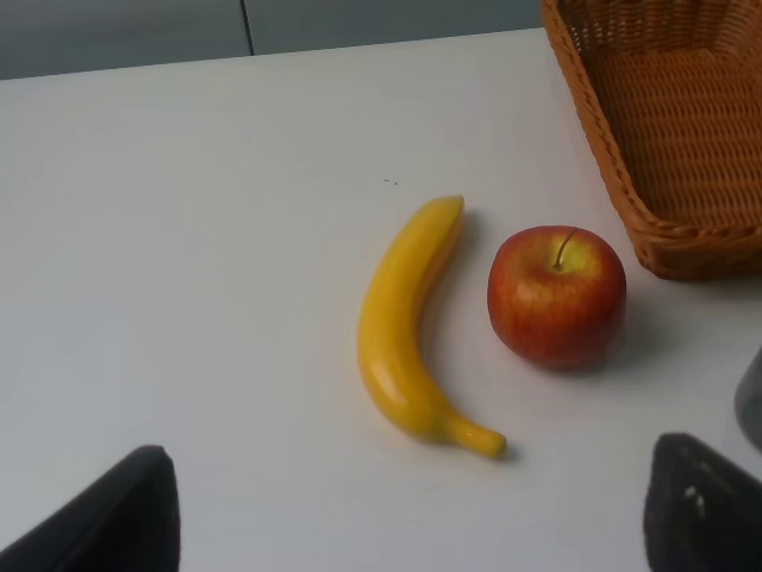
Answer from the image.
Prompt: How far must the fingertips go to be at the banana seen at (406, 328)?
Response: Approximately 30.4 cm.

